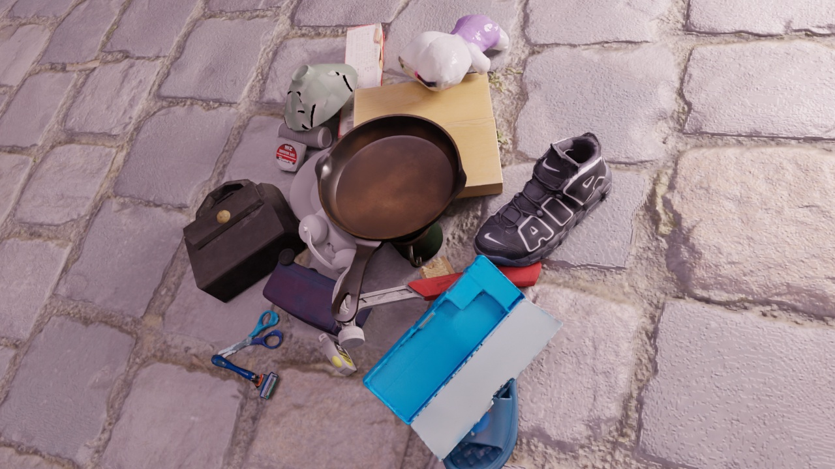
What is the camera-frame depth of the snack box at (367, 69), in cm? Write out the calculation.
Edge pixels: (359, 25), (350, 129)
Physical size across the view ≈ 20.6 cm
Size in the image = √((359 - 350)² + (129 - 25)²) = 104 px
Focal length ≈ 600 px
Depth = focal length × physical size / size in the image = 600 × 20.6 / 104 = 118.8 cm
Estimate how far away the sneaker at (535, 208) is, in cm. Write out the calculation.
Edge pixels: (598, 140), (492, 263)
Physical size across the view ≈ 23.6 cm
Size in the image = √((598 - 492)² + (263 - 140)²) = 162 px
Depth = focal length × physical size / size in the image = 600 × 23.6 / 162 = 87.4 cm
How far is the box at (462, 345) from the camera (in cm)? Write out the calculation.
Edge pixels: (522, 292), (403, 421)
Physical size across the view ≈ 24.2 cm
Size in the image = √((522 - 403)² + (421 - 292)²) = 176 px
Depth = focal length × physical size / size in the image = 600 × 24.2 / 176 = 82.5 cm
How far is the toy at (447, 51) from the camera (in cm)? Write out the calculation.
Edge pixels: (405, 73), (505, 32)
Physical size across the view ≈ 19.4 cm
Size in the image = √((505 - 405)² + (73 - 32)²) = 108 px
Depth = focal length × physical size / size in the image = 600 × 19.4 / 108 = 107.8 cm
